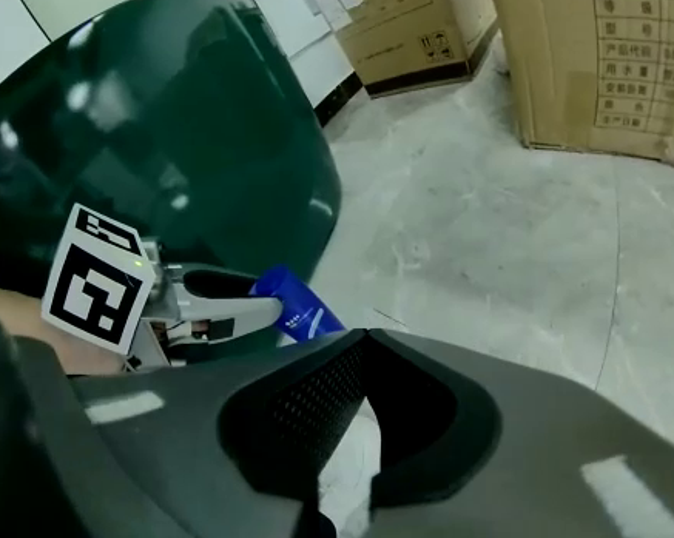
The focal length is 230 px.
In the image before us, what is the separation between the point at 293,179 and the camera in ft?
1.30

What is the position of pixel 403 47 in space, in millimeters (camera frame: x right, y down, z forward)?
(186, -682, 500)

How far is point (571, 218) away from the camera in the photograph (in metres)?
0.23

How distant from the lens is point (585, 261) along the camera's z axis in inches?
7.93

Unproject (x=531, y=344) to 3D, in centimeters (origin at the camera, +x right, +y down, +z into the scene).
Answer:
(22.0, 10.0, 21.9)

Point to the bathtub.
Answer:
(145, 121)

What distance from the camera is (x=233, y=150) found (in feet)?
1.01

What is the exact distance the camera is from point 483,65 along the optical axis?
479 millimetres

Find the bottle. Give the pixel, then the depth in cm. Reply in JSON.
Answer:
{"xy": [296, 304], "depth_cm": 24.5}

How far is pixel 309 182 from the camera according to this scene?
16.76 inches

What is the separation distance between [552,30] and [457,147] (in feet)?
0.98

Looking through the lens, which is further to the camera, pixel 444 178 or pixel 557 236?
pixel 444 178

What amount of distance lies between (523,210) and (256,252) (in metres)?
0.43

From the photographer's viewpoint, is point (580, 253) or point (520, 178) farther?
point (520, 178)

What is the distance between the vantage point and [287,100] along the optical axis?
0.34 metres

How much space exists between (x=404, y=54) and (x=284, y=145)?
1.894 ft

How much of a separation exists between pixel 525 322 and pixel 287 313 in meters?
0.27

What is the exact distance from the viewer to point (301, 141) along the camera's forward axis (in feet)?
1.25

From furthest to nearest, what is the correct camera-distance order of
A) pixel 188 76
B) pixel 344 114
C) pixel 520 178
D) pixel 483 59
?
pixel 344 114 > pixel 483 59 > pixel 520 178 > pixel 188 76
